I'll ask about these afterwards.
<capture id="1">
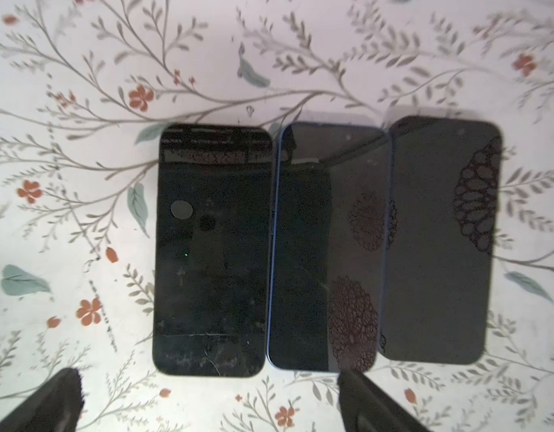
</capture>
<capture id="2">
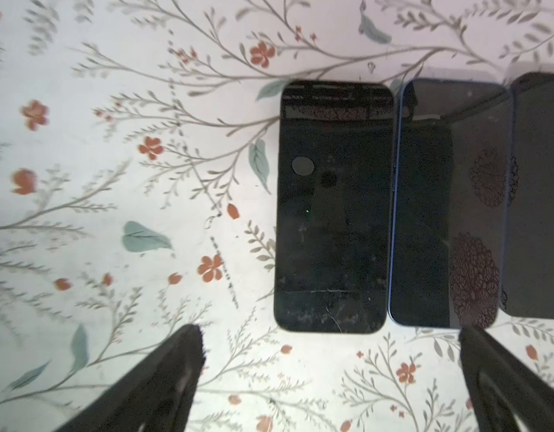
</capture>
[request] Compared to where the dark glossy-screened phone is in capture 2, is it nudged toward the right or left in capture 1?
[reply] left
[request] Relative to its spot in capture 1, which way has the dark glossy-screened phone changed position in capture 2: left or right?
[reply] right
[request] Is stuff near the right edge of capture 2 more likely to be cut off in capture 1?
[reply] no
